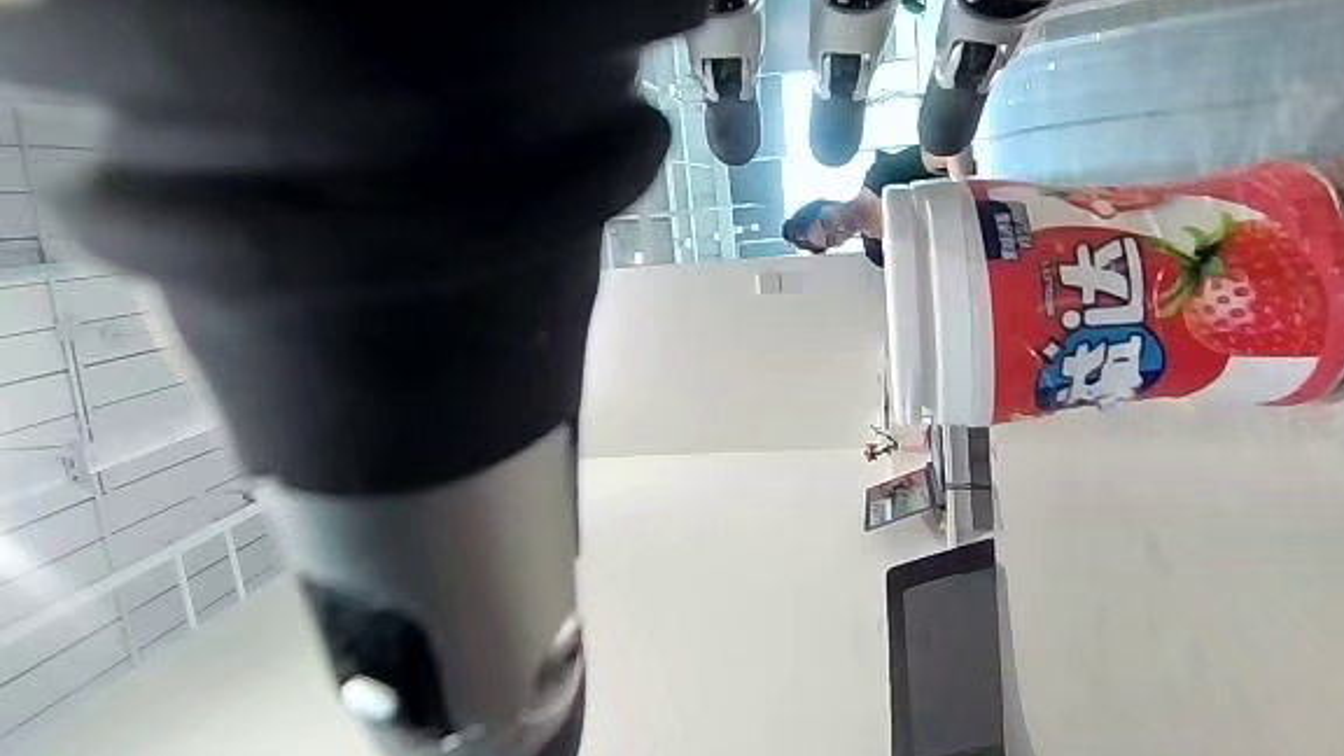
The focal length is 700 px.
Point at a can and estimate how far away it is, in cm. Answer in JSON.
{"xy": [1039, 302], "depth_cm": 16.6}
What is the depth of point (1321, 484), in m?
0.185
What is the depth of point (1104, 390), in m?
0.174
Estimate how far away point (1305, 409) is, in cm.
19.0
